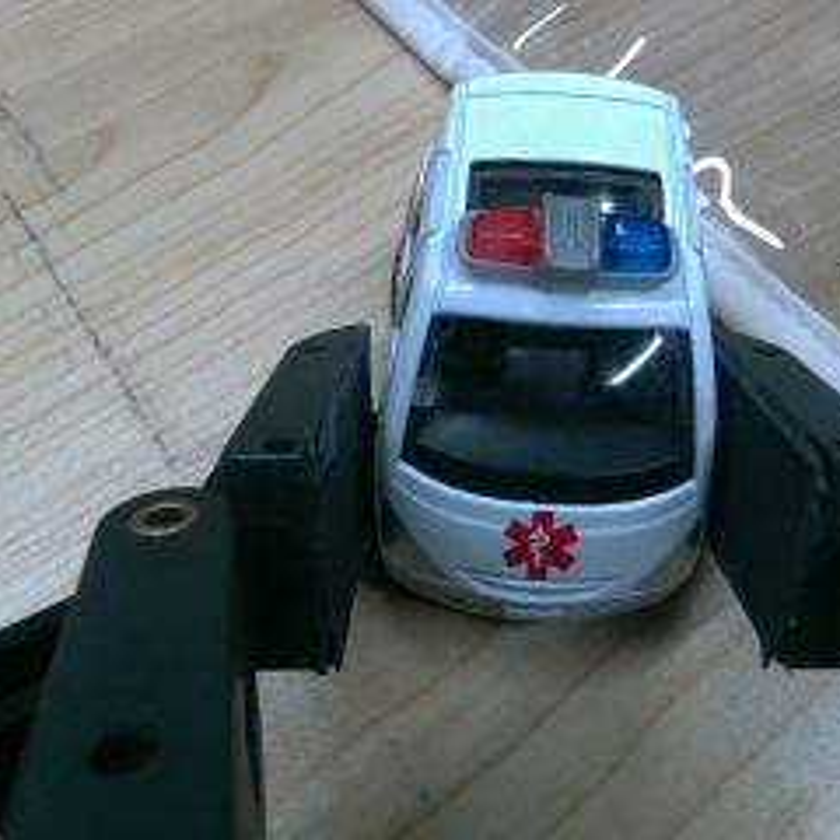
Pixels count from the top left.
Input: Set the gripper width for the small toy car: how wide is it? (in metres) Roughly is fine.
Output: 0.04
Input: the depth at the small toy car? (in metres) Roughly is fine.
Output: 0.09
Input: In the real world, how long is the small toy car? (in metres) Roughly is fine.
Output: 0.07
